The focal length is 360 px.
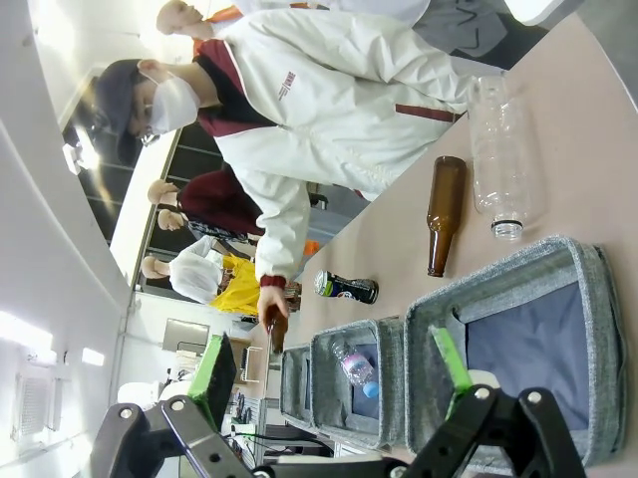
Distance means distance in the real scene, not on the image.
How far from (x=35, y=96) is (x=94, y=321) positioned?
2816 mm

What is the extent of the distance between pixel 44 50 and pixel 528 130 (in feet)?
11.32

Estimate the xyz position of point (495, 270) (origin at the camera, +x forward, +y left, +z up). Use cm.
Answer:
(35.9, -19.0, -2.5)

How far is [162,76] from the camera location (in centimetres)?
62.8

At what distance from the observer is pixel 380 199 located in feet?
2.82

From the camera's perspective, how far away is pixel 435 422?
455mm

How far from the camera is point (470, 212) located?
0.54 metres

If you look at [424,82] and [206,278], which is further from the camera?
[206,278]

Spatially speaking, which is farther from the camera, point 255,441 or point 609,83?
point 255,441

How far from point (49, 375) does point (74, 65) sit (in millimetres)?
2896

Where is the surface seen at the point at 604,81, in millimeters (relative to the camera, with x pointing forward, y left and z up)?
(303, -341, 199)

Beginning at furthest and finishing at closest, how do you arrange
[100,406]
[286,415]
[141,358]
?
[141,358] > [100,406] > [286,415]

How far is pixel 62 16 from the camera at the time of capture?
2099mm

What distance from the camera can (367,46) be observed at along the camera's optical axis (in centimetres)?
61.0

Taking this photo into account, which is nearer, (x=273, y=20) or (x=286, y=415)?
(x=273, y=20)

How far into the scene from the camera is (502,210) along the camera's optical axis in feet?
1.30

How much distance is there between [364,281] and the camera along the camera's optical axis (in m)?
0.78

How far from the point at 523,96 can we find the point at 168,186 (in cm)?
208.9

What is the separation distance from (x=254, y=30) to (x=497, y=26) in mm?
823

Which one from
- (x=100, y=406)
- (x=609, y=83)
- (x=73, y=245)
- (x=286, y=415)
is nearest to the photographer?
(x=609, y=83)

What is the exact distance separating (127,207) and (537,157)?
5521mm

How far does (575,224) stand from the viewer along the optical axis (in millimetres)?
344

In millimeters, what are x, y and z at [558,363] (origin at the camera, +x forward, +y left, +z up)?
(322, -262, -128)
